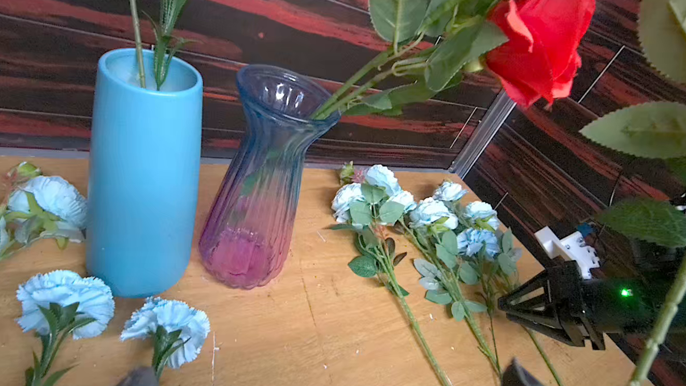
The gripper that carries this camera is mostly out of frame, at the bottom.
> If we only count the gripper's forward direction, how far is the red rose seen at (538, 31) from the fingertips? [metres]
0.131m.
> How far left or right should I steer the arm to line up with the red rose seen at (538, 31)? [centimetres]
Right: 11.2cm.
